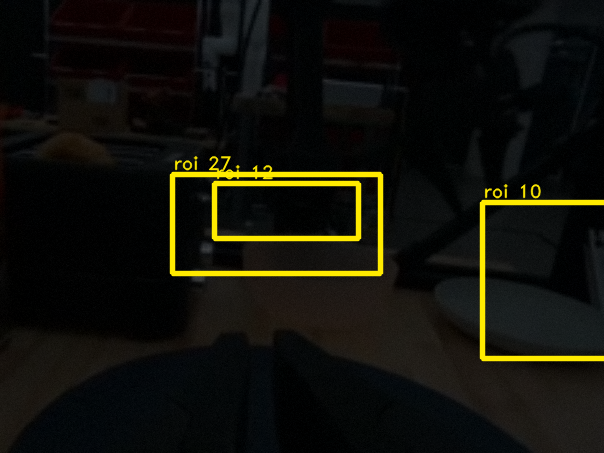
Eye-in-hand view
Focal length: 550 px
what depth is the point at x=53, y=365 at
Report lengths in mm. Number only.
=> 453
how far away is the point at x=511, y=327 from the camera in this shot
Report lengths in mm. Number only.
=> 684
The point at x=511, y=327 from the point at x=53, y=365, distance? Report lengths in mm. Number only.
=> 516
